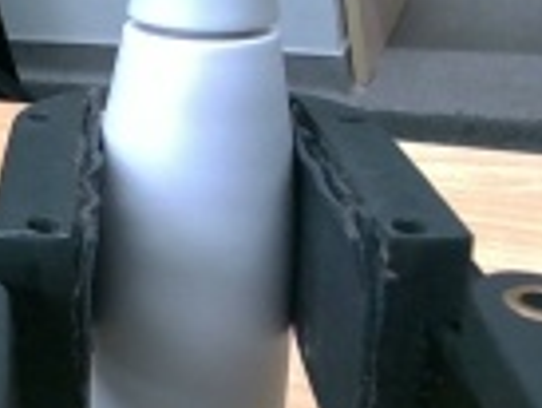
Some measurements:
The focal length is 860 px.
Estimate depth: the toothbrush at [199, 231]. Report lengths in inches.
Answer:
~3.6 in
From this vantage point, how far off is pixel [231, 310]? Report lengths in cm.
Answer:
~9.5 cm
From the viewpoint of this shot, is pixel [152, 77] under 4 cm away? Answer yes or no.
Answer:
no
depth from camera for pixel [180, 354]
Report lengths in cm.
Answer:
~9.5 cm
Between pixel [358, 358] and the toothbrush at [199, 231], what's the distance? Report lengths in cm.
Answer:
~2.1 cm
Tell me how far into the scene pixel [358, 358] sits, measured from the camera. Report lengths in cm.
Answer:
~8.2 cm
